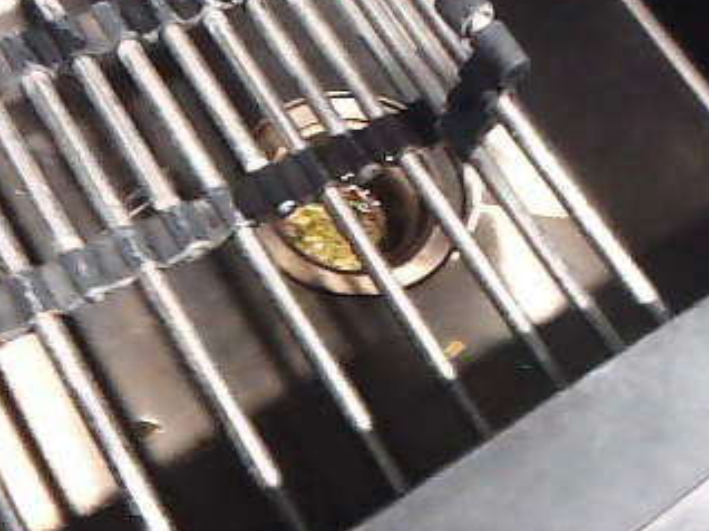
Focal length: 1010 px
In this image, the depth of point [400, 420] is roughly 46.2 cm.
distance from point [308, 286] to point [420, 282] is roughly 5.3 cm
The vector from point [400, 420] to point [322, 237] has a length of 9.7 cm.
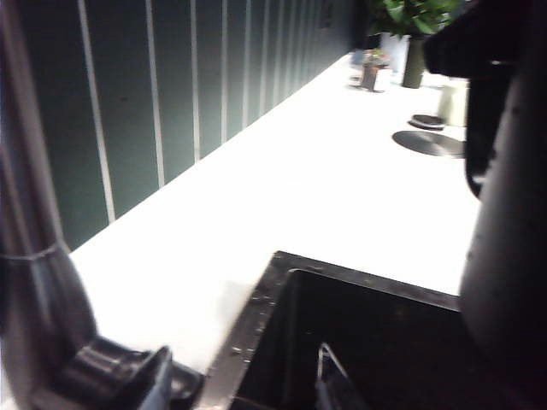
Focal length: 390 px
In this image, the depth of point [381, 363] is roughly 40.4 cm.
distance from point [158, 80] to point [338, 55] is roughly 116.6 cm
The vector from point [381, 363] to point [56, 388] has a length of 31.9 cm.
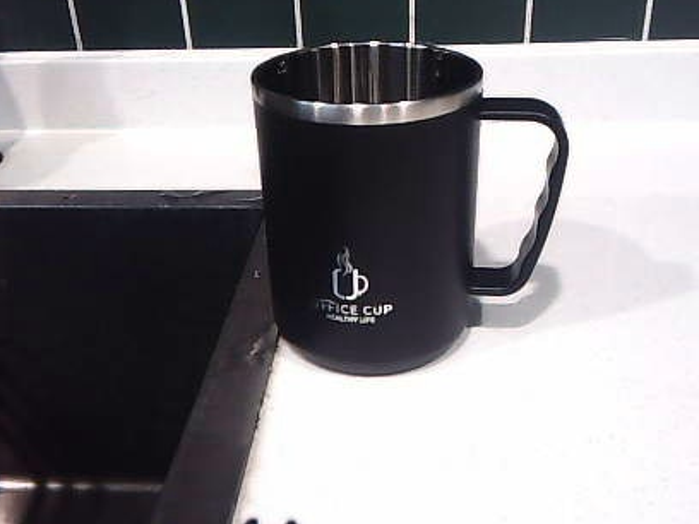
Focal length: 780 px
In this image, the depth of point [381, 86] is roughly 32.5 cm.
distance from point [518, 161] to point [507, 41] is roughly 9.2 cm
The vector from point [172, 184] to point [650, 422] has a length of 31.0 cm.
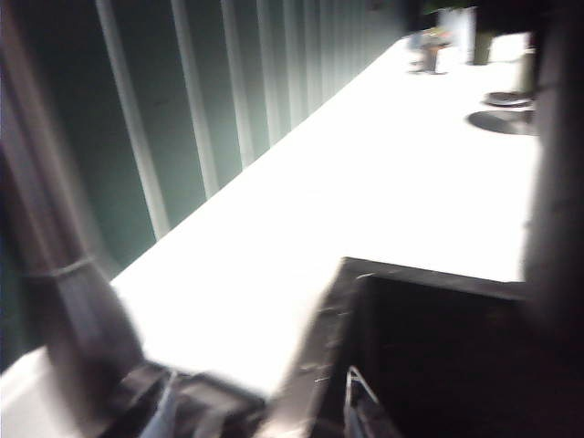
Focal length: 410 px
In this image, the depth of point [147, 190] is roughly 31.1 cm.
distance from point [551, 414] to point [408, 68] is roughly 112.4 cm
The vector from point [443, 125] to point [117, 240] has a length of 64.0 cm.
